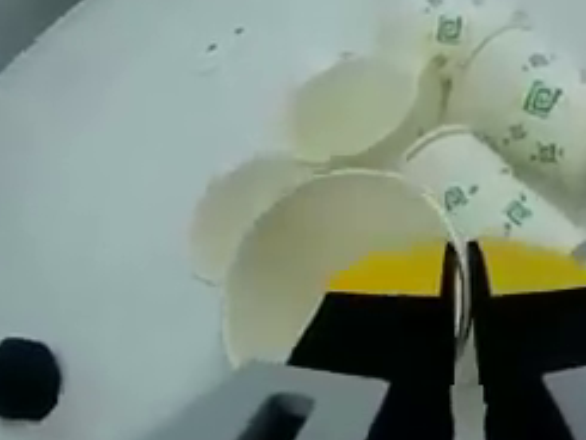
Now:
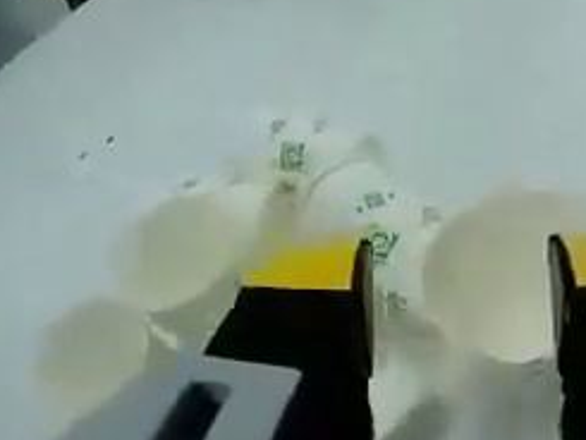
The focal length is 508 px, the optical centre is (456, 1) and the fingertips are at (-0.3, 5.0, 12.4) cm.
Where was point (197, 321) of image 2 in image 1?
[379, 164]
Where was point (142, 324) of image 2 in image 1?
[308, 174]
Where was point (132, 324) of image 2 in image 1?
[297, 174]
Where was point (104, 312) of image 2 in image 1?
[264, 167]
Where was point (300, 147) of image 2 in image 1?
[457, 19]
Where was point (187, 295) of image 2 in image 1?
[360, 146]
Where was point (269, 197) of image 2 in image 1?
[426, 68]
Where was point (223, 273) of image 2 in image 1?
[397, 127]
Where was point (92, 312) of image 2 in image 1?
[249, 169]
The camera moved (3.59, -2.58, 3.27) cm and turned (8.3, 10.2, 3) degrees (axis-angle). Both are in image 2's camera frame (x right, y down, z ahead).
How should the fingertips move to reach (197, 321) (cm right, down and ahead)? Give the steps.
Match in image 1: (379, 164)
Lens distortion: too large to triangulate
Depth ≈ 15.8 cm
Right of the camera ≈ -10.7 cm
Down from the camera ≈ 13.2 cm
Offset = (right, down, depth) − fingertips = (-10.7, 13.2, 15.8) − (-0.3, 5.0, 12.4) = (-10.4, 8.2, 3.4) cm
Between the fingers? no
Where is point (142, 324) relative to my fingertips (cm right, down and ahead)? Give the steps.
Match in image 1: (308, 174)
Lens distortion: too large to triangulate
Depth ≈ 14.7 cm
Right of the camera ≈ -12.9 cm
Down from the camera ≈ 13.3 cm
Offset = (right, down, depth) − fingertips = (-12.9, 13.3, 14.7) − (-0.3, 5.0, 12.4) = (-12.6, 8.3, 2.3) cm
Between the fingers? no
